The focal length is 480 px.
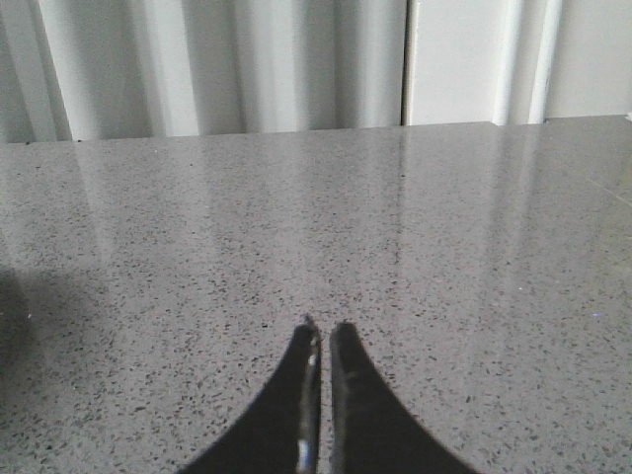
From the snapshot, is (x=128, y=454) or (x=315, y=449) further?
(x=128, y=454)

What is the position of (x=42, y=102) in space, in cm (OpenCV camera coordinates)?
(-36.5, -16.4, 64.2)

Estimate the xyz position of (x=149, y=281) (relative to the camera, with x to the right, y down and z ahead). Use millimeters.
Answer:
(-110, 36, 313)

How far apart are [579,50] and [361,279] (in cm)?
53.0

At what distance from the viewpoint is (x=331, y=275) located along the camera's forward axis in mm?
315

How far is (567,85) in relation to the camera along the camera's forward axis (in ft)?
2.178

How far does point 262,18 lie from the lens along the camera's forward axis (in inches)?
23.87

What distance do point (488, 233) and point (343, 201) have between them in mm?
127

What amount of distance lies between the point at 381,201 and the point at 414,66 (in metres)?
0.294

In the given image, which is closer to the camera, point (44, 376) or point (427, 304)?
point (44, 376)

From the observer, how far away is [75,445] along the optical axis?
0.647 feet

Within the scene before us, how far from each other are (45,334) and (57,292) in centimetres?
4.5

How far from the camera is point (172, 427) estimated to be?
0.205 meters

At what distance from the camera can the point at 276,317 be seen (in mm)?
274

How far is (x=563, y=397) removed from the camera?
0.705 ft

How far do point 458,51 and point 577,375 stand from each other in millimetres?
505

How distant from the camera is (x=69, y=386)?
22.8cm

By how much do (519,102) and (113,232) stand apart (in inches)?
21.28

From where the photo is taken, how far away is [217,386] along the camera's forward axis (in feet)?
0.741

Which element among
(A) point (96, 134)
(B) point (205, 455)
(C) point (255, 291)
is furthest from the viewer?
(A) point (96, 134)

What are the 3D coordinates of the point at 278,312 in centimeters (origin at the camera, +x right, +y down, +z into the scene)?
(-2.4, 5.0, 27.9)

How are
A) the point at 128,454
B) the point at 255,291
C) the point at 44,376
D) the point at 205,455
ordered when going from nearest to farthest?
the point at 205,455, the point at 128,454, the point at 44,376, the point at 255,291

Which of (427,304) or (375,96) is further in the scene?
(375,96)
